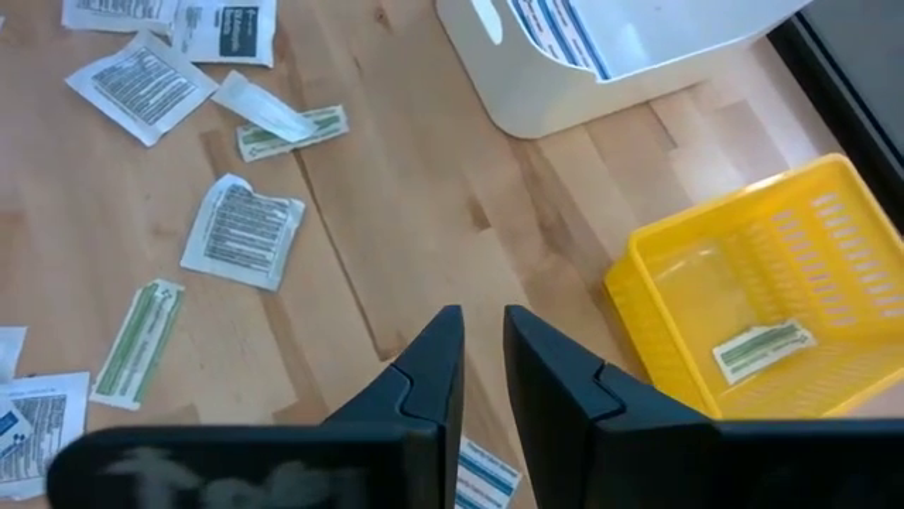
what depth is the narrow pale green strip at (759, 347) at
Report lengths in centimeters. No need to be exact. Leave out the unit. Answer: 27
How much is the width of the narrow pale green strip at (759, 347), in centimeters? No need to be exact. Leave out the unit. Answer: 2
